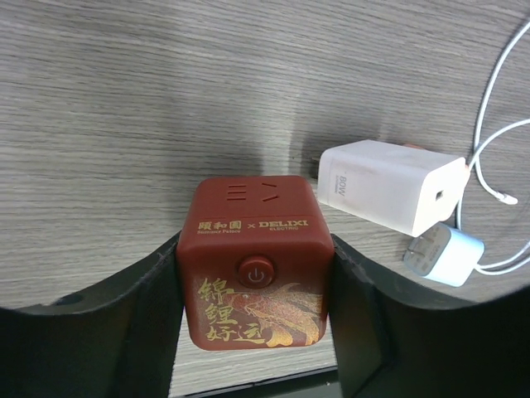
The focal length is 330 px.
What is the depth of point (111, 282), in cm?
9.0
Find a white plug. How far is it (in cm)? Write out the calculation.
Pixel: (444, 256)
Edges: (413, 240), (473, 269)
Apparent size = sqrt((473 - 413)**2 + (269 - 240)**2) = 67 px
Real size ~ 4.9 cm
Depth = focal length * real size / apparent size = 330 * 4.9 / 67 = 24.1 cm
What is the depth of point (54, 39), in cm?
13.4
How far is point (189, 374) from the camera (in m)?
0.224
